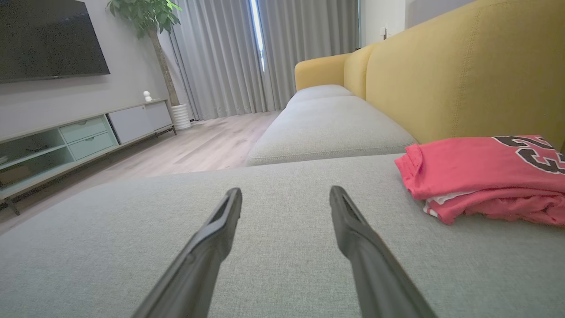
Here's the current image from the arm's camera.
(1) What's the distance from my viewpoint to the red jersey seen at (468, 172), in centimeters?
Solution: It's 25.6 cm away.
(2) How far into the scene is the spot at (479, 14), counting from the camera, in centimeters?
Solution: Its depth is about 44.9 cm.
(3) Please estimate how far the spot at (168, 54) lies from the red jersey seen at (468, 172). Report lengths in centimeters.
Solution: Just about 433.7 cm.
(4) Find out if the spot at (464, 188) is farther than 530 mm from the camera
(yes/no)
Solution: No.
